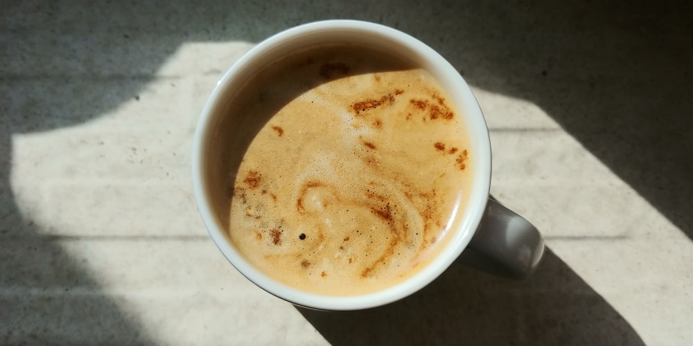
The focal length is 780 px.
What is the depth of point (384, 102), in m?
0.236
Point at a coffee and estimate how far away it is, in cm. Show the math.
Location: (340, 169)
Edges: (209, 186), (471, 155)
Size in pixels = sqrt((471 - 209)^2 + (186 - 155)^2) = 264 px
True size ≈ 7.9 cm
Distance from the camera = focal length * true size / size in pixels = 780 * 7.9 / 264 = 23.3 cm
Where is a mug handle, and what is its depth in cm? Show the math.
Location: (504, 243)
Edges: (474, 234), (540, 257)
Size in pixels = sqrt((540 - 474)^2 + (257 - 234)^2) = 70 px
True size ≈ 2.1 cm
Distance from the camera = focal length * true size / size in pixels = 780 * 2.1 / 70 = 23.4 cm
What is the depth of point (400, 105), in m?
0.236
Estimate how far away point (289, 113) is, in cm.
23.5
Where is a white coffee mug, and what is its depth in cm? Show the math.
Location: (477, 219)
Edges: (222, 78), (538, 261)
Size in pixels = sqrt((538 - 222)^2 + (261 - 78)^2) = 365 px
True size ≈ 10.8 cm
Distance from the camera = focal length * true size / size in pixels = 780 * 10.8 / 365 = 23.1 cm
